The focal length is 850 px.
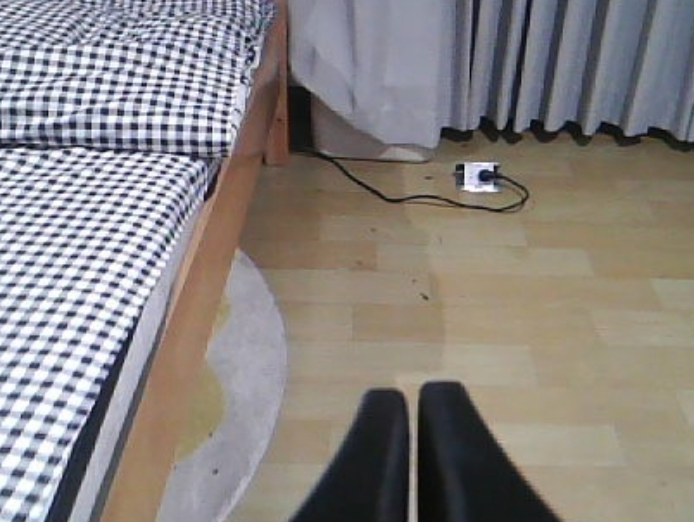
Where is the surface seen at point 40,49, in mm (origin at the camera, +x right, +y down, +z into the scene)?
(-446, -310, 1286)

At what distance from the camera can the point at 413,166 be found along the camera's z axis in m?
2.336

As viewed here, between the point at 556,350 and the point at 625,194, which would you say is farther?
the point at 625,194

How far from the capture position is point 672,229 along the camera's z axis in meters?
2.068

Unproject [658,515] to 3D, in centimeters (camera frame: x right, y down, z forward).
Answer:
(48.0, 39.3, 130.8)

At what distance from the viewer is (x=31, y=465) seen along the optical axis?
0.729 m

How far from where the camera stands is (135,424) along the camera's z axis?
91.2cm

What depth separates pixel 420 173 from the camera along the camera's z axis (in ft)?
7.527

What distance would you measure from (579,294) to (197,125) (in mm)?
965

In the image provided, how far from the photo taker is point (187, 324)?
1143 mm

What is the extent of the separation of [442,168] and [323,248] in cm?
53.3

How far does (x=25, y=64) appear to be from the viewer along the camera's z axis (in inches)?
49.44

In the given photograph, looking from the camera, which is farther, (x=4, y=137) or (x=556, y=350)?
(x=556, y=350)

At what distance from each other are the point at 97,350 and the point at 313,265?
3.450 feet

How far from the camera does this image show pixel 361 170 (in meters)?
2.307

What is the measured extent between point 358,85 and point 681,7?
921 mm

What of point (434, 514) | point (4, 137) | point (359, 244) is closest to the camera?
point (434, 514)

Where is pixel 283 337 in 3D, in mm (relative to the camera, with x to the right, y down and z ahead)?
(-119, 148, 1661)

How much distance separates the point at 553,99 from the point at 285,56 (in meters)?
0.782

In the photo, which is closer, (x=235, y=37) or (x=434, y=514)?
(x=434, y=514)

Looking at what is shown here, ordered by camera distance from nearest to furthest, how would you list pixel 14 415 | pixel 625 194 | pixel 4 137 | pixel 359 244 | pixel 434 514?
pixel 434 514 < pixel 14 415 < pixel 4 137 < pixel 359 244 < pixel 625 194

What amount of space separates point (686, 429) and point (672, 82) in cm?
127.6

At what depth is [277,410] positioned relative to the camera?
1488 millimetres
